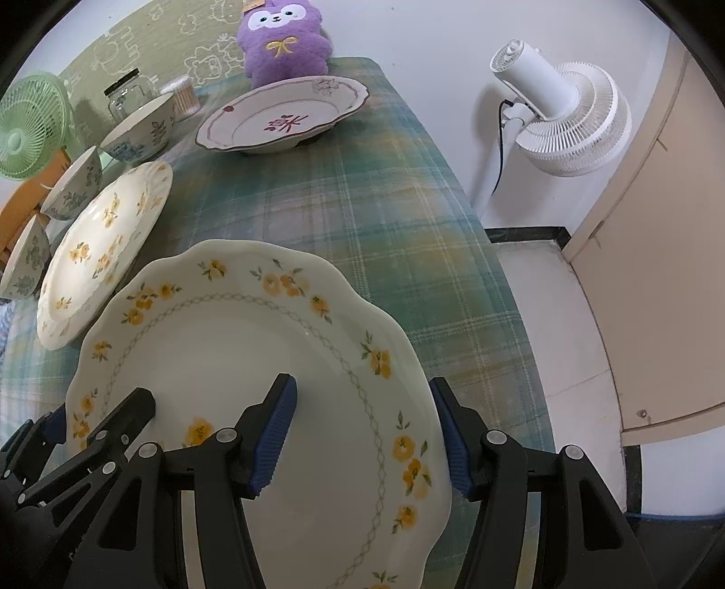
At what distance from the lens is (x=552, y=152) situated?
338 mm

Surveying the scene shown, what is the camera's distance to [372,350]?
10.7 cm

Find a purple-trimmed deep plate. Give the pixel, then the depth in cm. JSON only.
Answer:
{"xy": [280, 113], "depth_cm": 24.7}

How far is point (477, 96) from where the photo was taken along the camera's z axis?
46.0 cm

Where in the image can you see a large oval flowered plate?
(103, 244)

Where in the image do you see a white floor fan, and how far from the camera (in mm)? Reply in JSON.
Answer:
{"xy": [557, 113], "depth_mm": 304}

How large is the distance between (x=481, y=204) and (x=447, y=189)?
0.489 meters

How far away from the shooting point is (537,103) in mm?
313

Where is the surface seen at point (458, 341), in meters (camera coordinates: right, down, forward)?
(0.050, 0.016, 0.135)

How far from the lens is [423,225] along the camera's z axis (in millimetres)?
168

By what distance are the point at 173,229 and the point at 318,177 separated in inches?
5.03

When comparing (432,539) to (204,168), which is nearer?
(432,539)

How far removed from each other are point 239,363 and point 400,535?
0.107 meters

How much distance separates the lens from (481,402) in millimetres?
121

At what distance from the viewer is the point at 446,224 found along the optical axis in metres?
0.168

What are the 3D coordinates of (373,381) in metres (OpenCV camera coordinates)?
(0.005, 0.028, 0.107)

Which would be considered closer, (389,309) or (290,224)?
(389,309)

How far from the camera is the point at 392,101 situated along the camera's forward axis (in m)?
0.255

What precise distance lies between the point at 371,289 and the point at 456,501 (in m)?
0.118

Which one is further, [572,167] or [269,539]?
[572,167]
